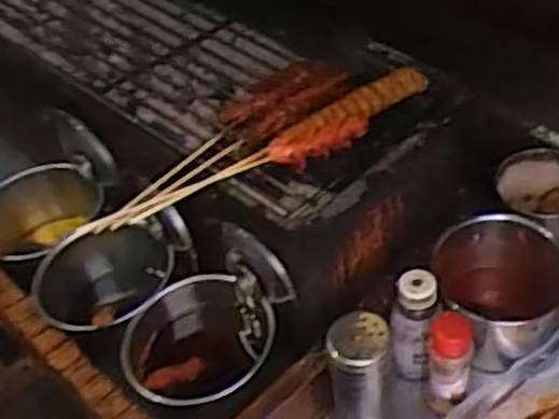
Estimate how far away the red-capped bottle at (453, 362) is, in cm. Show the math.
Edges: (446, 310), (446, 413)
True size ≈ 10.8 cm
Apparent size = 413 - 310 = 103 px
Focal length ≈ 780 px
Distance = focal length · true size / apparent size = 780 · 10.8 / 103 = 81.8 cm
